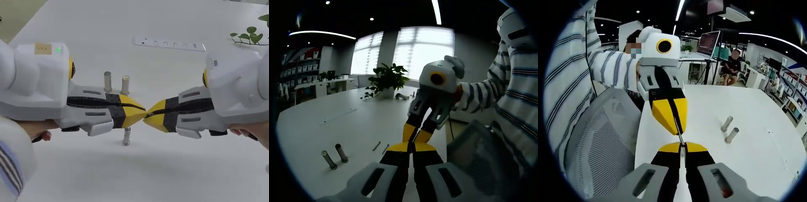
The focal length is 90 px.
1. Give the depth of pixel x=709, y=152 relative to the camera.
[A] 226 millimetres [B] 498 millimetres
[A] 226 millimetres
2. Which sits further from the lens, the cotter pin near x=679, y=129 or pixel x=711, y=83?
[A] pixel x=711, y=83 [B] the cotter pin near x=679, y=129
[A] pixel x=711, y=83
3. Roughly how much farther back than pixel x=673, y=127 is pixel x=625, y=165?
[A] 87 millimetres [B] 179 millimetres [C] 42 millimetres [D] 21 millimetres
[A] 87 millimetres
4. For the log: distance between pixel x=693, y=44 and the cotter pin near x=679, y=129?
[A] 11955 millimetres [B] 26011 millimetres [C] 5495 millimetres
[C] 5495 millimetres
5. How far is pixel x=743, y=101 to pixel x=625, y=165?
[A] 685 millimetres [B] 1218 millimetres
[A] 685 millimetres
